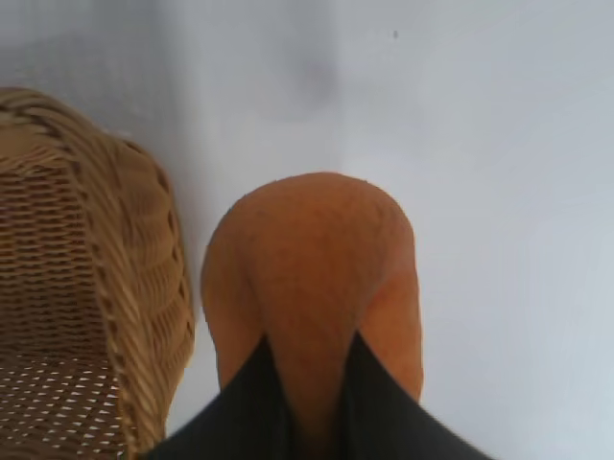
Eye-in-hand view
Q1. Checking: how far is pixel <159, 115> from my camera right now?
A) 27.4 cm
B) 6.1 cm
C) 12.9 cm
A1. A

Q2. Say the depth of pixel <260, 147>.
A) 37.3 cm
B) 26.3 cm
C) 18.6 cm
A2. B

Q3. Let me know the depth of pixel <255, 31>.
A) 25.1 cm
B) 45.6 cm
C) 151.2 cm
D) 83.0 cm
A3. A

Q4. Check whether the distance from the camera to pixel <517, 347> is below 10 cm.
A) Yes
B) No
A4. B

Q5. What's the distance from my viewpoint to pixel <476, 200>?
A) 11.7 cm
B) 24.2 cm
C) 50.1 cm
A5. B

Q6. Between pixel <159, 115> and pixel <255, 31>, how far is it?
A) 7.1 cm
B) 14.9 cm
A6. A

